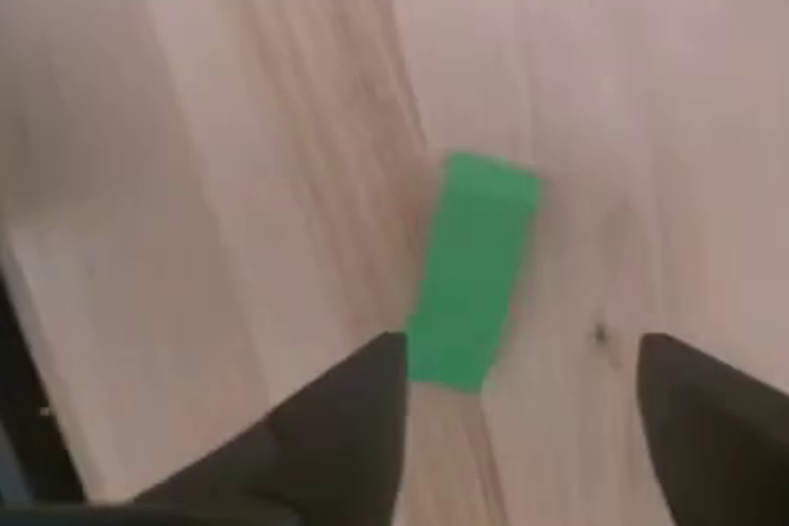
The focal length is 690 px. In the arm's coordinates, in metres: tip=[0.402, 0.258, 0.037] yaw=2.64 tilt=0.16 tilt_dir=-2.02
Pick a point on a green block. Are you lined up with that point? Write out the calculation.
Green block: at (488, 198)
Spot straight below the gripper: (521, 297)
Gap right in the picture: about -0.008 m
Gap up in the picture: about 0.022 m
Picture right, in the arm's axes = (cos(yaw), sin(yaw)) = (cos(2.64), sin(2.64)) = (-0.877, 0.481)
Picture up, in the arm's axes = (-sin(yaw), cos(yaw)) = (-0.481, -0.877)
Move = gap right * picture right + gap up * picture up = -0.008 * (-0.877, 0.481) + 0.022 * (-0.481, -0.877) = (-0.004, -0.023) m
Goal = tip + move = (0.402, 0.258) + (-0.004, -0.023) = (0.398, 0.235) m
Length of the move = sqrt((-0.004)^2 + (-0.023)^2) = 0.023 m
Lined up (within 0.02 m)? 0.023 >= 0.02, so no
